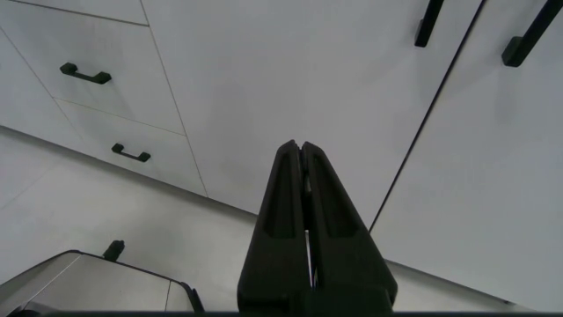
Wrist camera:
**Depth to the surface at (472,266), please. Tell me briefly.**
Looks like 55.4 centimeters.

**Please determine whether the surface at (94,55) is closer to the camera than the surface at (56,99). (Y/N)**
Y.

**Is the separation between the surface at (78,226) and the camera under 50 centimeters? (Y/N)**
N.

**Please report the distance between the lens and the surface at (135,43). Tell me briefly.**
Depth: 42.7 centimeters.

**How far is the surface at (441,50) from where the picture was taken? Answer in a sentence.**
The depth is 28.4 centimeters.

**Depth estimate for the surface at (157,233), please. Answer in a sentence.**
It's about 78.4 centimeters away.

